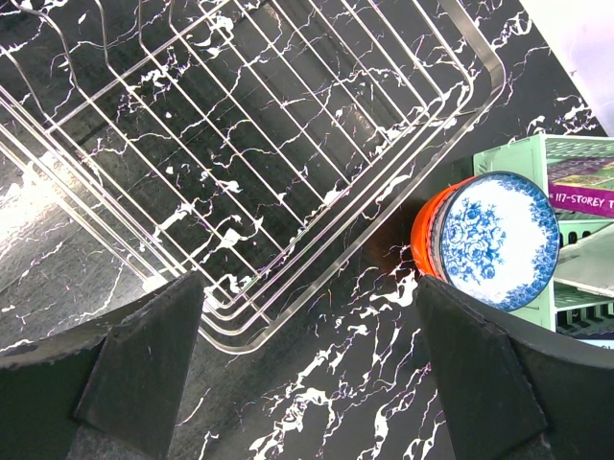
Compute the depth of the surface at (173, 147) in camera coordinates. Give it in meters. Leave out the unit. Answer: 0.331
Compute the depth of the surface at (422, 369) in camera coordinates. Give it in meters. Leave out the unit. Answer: 0.400
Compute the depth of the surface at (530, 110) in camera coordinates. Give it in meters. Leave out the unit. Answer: 0.451
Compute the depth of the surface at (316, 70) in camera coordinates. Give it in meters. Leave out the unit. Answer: 0.372
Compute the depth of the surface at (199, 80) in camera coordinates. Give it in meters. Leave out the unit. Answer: 0.339
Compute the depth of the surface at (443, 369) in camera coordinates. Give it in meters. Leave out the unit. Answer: 0.119
